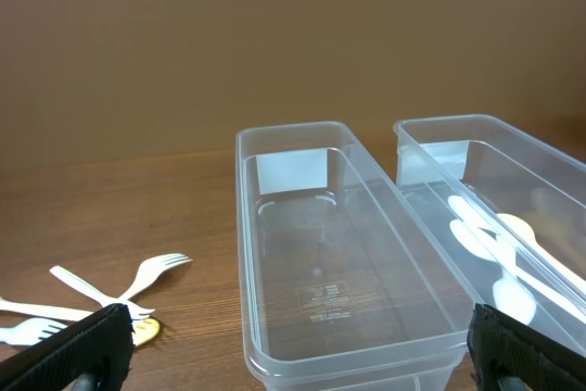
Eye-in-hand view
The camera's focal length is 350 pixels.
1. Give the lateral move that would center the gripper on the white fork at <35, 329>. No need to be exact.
Looks like 0.22 m to the left.
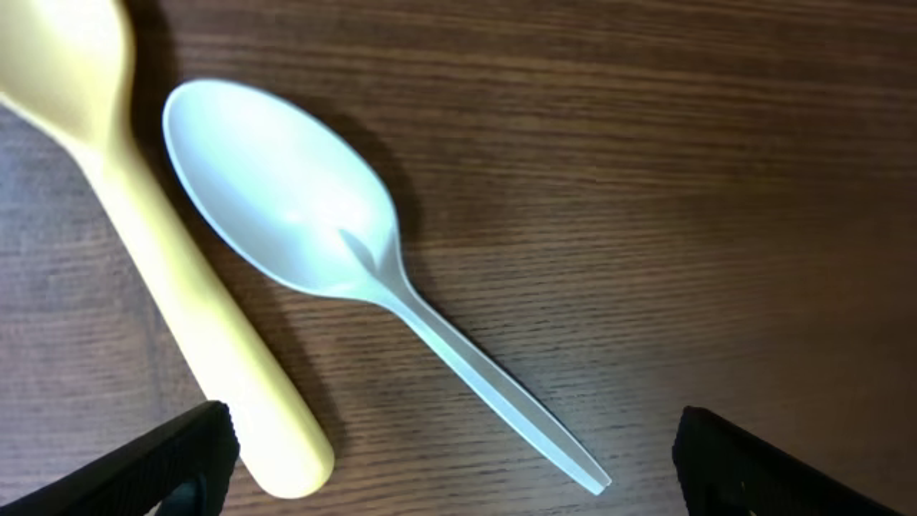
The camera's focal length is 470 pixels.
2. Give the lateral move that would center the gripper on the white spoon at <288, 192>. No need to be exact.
Looks like 0.04 m to the left.
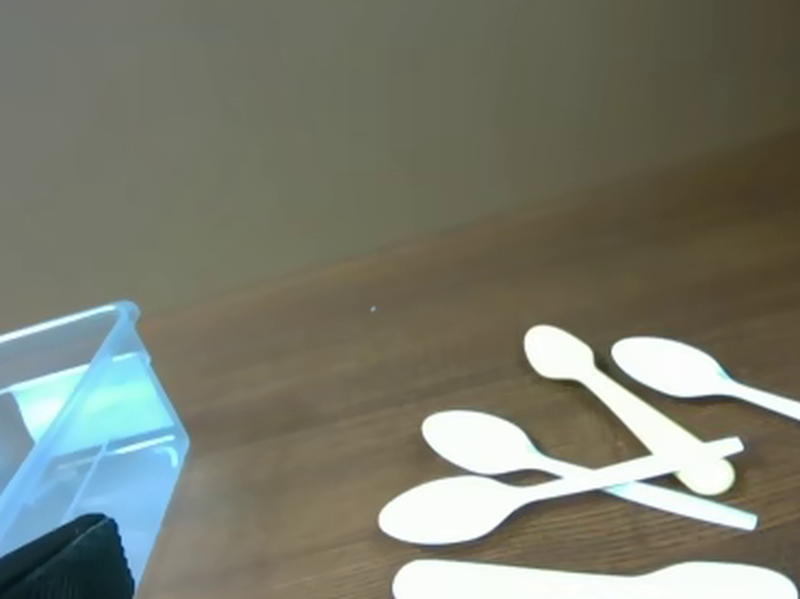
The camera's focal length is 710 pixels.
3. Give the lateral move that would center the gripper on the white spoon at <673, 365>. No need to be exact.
Looks like 0.11 m to the right.
